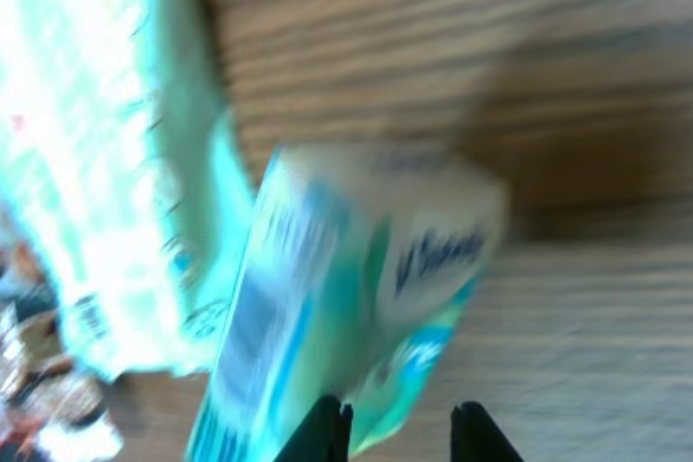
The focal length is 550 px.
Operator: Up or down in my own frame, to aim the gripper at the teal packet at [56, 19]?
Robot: up
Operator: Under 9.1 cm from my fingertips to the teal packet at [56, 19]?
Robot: no
